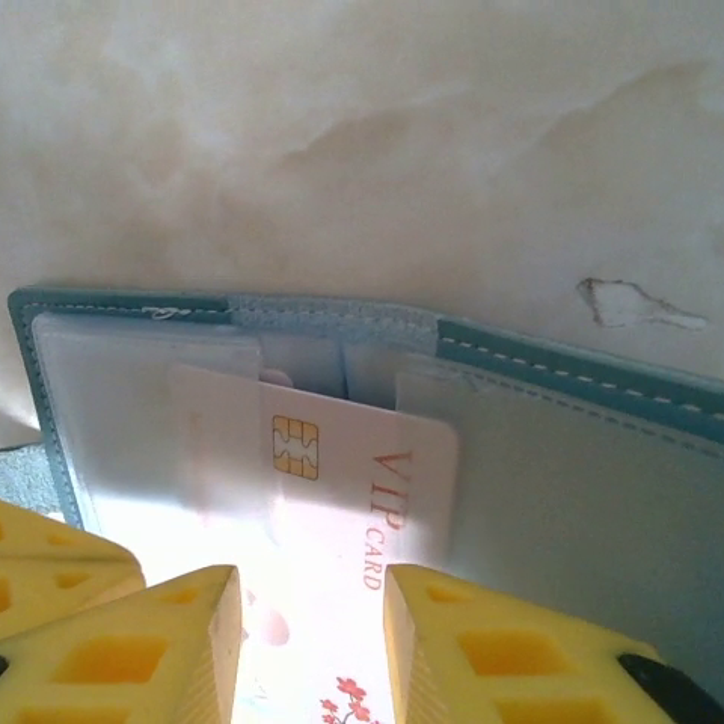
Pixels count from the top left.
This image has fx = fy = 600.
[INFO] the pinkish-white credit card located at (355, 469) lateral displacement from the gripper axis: Right: 0.7cm.
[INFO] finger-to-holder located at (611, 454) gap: 4.9cm.
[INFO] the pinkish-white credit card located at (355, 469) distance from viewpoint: 10.3cm.
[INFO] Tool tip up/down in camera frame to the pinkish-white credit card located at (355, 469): Up.
